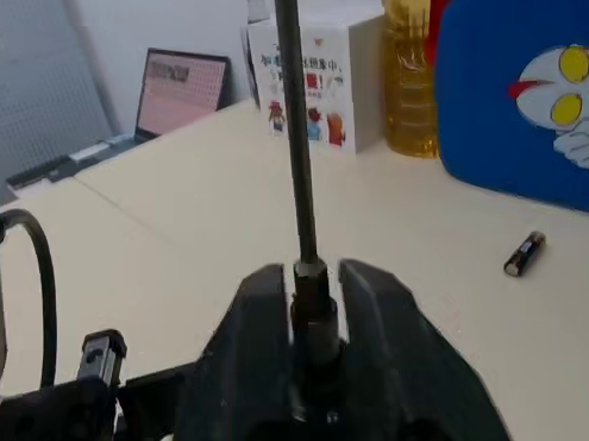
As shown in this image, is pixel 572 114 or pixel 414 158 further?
pixel 414 158

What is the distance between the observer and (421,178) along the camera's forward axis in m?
0.50

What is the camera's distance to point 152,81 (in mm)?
1121

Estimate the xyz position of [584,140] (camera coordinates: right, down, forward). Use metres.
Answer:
(0.226, -0.062, 0.381)

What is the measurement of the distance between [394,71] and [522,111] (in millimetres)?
161

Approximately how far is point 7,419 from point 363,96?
49.4 centimetres

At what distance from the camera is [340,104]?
0.55 metres

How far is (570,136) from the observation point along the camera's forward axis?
0.39 meters

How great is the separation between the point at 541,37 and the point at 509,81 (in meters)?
0.04

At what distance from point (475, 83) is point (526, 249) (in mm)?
152

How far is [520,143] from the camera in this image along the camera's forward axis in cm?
41.7

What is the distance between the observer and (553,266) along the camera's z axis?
14.25 inches

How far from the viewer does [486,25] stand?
391 millimetres

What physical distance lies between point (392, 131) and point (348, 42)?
0.12m

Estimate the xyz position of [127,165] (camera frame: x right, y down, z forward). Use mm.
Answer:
(-243, -80, 672)

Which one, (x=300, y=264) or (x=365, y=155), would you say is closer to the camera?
(x=300, y=264)

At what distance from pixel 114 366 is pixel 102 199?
18.77 inches

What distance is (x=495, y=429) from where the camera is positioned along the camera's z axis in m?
0.06

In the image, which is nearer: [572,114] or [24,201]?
[572,114]

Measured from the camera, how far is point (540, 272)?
35.8cm

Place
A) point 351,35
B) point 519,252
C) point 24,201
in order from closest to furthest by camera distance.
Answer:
point 519,252 → point 351,35 → point 24,201

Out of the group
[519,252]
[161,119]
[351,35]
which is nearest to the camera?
[519,252]

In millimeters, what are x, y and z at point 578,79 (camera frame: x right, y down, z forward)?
(211, -105, 364)
